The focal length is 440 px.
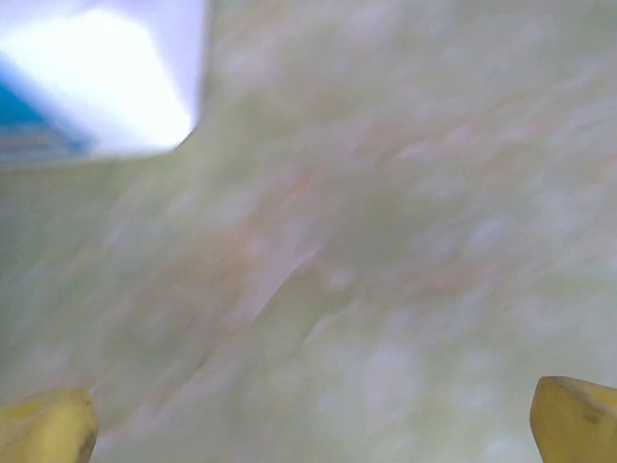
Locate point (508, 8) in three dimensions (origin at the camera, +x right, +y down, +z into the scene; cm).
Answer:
(11.4, -12.7, 24.9)

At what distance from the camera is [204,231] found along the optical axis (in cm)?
22.5

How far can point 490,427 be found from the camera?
0.179m

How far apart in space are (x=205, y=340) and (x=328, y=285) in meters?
0.063

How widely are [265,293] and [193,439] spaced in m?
0.072

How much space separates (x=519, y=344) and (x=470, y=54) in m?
0.155

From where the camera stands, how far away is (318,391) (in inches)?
7.57

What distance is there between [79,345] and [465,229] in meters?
0.196

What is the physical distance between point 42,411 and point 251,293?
13.5 centimetres

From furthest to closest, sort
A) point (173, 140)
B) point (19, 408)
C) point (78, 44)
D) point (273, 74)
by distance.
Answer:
point (273, 74) → point (173, 140) → point (78, 44) → point (19, 408)

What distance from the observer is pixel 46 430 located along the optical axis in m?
0.078

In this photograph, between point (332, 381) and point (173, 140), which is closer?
point (332, 381)

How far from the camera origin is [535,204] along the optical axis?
20.8 centimetres

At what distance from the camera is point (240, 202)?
8.99 inches

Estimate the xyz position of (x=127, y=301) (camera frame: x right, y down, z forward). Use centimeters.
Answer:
(-9.0, 3.5, 21.7)

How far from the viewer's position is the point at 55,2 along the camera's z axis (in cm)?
13.5

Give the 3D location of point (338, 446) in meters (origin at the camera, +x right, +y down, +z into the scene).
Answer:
(0.013, 0.091, 0.184)

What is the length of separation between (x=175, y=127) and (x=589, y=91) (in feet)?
0.699

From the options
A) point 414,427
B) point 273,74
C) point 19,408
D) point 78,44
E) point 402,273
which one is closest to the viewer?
point 19,408

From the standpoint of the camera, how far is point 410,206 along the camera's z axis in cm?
21.6

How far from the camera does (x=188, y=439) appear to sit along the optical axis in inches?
7.56

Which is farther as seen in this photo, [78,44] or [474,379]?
[474,379]

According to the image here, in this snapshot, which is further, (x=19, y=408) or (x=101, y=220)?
(x=101, y=220)
